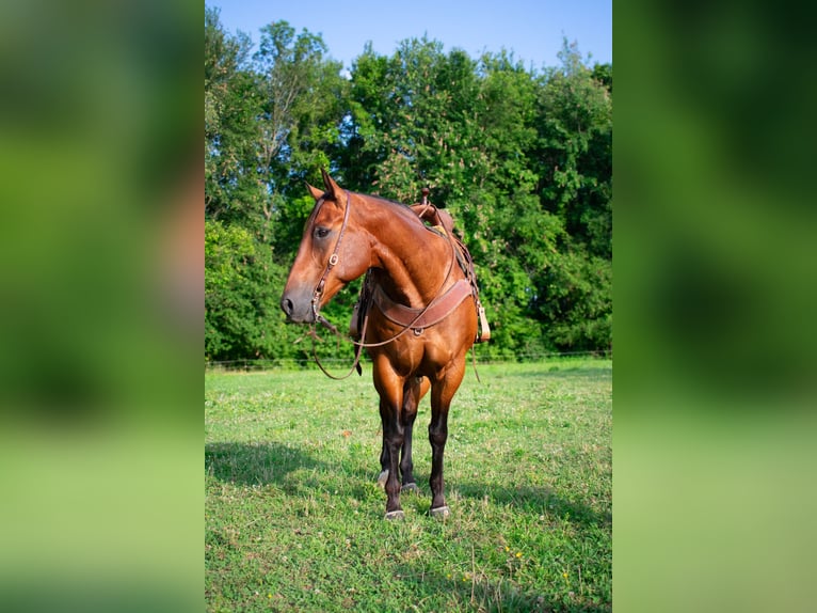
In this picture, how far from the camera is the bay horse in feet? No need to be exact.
14
